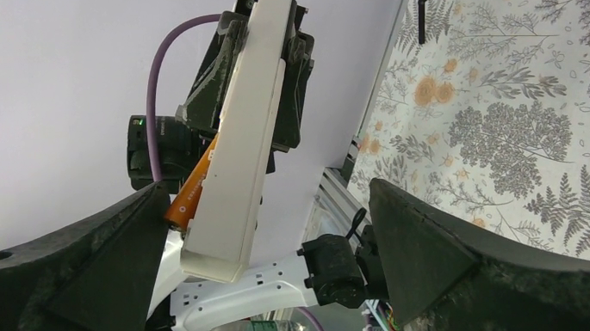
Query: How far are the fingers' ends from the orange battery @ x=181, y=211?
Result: 1.4 in
